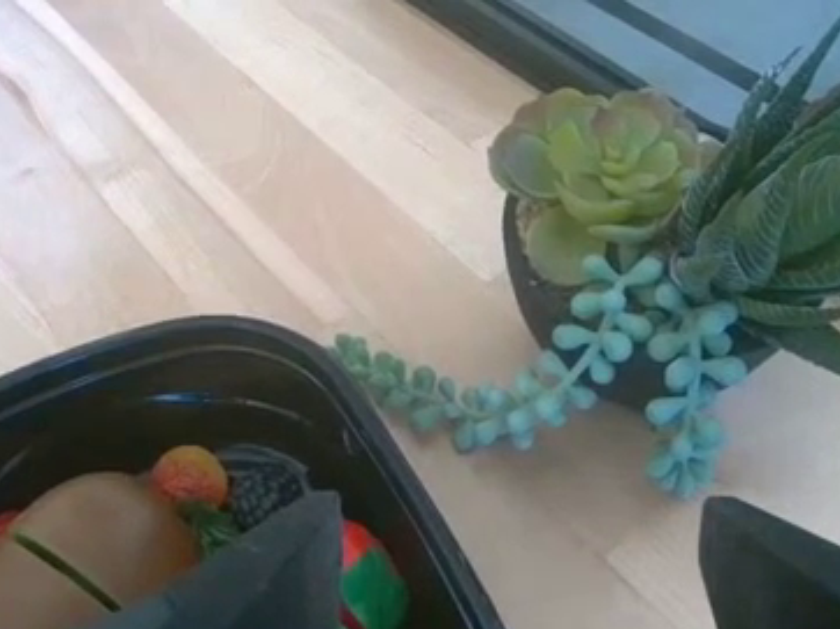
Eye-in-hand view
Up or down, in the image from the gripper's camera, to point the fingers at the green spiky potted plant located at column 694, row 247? Up
